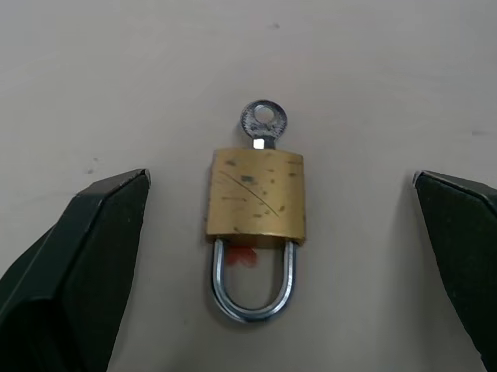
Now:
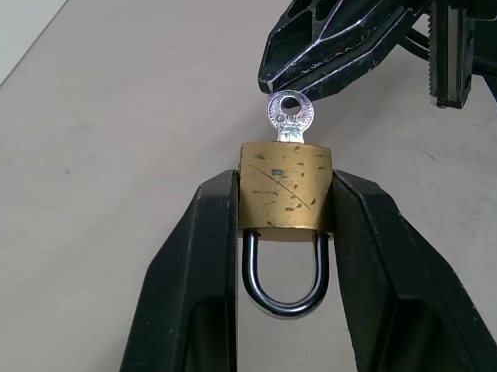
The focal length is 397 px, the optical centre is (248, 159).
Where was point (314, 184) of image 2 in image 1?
moved
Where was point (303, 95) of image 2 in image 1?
moved
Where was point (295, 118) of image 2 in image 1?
moved
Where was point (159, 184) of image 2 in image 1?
out of view
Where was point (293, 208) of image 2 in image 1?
moved
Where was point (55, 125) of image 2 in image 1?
out of view
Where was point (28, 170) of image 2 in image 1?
out of view
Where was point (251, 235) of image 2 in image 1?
on the gripper
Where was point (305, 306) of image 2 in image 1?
on the gripper
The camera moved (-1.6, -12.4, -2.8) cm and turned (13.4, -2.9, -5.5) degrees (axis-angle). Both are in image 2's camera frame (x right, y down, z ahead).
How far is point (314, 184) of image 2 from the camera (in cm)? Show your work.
Same point in image 1: it moved, so can't triangulate
Depth ~ 9.7 cm
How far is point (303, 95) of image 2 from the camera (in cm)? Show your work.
Same point in image 1: it moved, so can't triangulate
Depth ~ 11.1 cm
